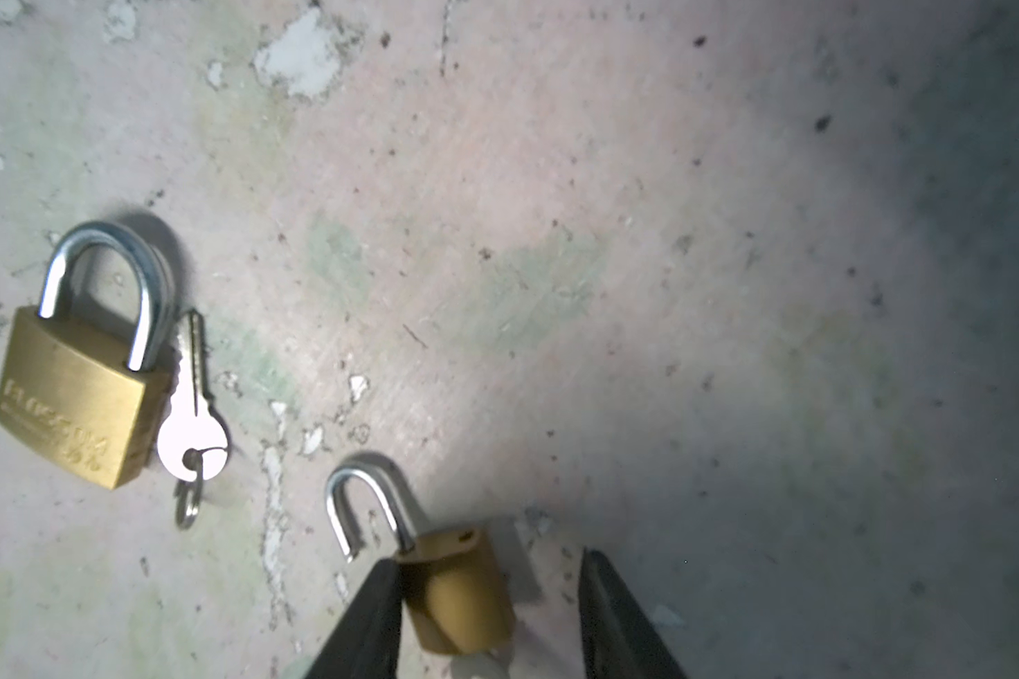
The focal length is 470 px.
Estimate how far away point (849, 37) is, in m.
0.077
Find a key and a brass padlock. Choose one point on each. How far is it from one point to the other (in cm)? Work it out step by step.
Key: pixel (191, 427), depth ~ 10.8 cm
Brass padlock: pixel (80, 395), depth ~ 10.1 cm
Gap in the image plane ~ 2.2 cm
Depth gap = 10.8 - 10.1 = 0.7 cm
Straight-line distance = sqrt(gap in the image plane**2 + depth gap**2) = sqrt(2.2**2 + 0.7**2) = 2.3 cm
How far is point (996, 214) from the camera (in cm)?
7.7
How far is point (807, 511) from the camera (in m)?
0.088
